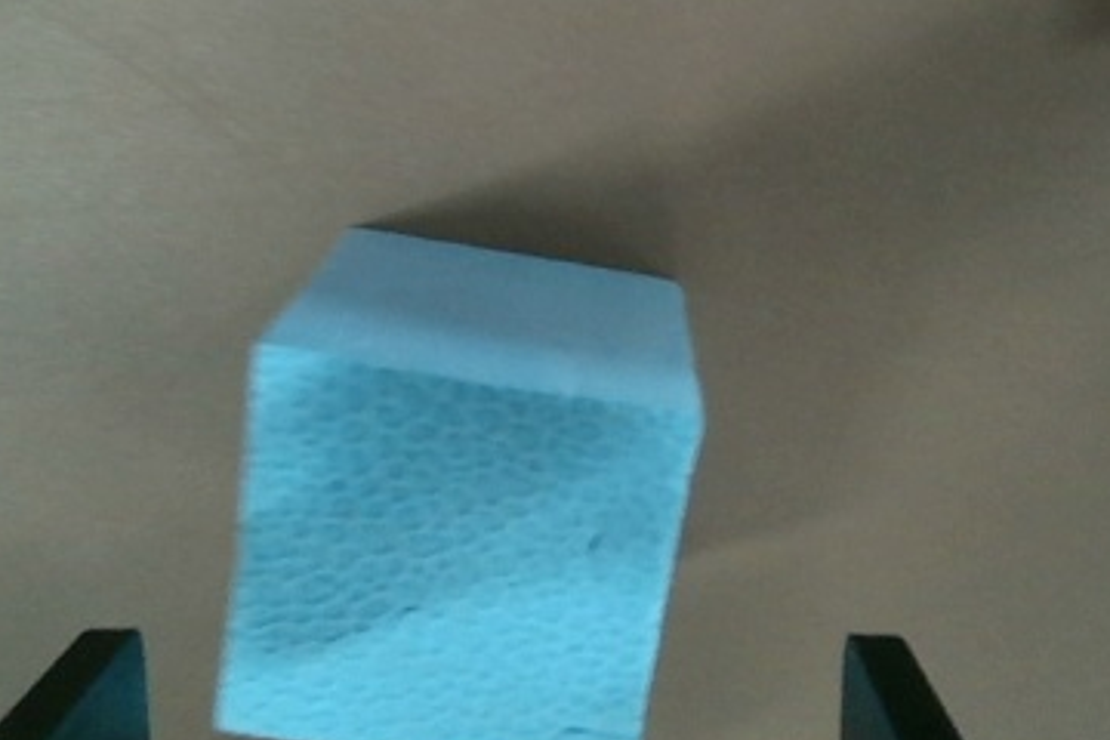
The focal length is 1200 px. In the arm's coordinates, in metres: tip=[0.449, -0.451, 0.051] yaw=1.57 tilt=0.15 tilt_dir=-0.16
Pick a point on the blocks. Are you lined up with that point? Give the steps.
Blocks: at (464, 531)
Where the gripper would land: (492, 702)
Gap right in the picture ≈ -0.003 m
Gap up in the picture ≈ 0.026 m
Picture right, in the arm's axes = (cos(yaw), sin(yaw)) = (cos(1.57), sin(1.57)) = (0.001, 1.000)
Picture up, in the arm's axes = (-sin(yaw), cos(yaw)) = (-1.000, 0.001)
Move = gap right × picture right + gap up × picture up = -0.003 × (0.001, 1.000) + 0.026 × (-1.000, 0.001) = (-0.026, -0.003) m
New position = tip + move = (0.449, -0.451) + (-0.026, -0.003) = (0.423, -0.454) m
Distance to move = √((-0.026)² + (-0.003)²) = 0.026 m
Lined up (within 0.02 m)? 0.026 ≥ 0.02, so no
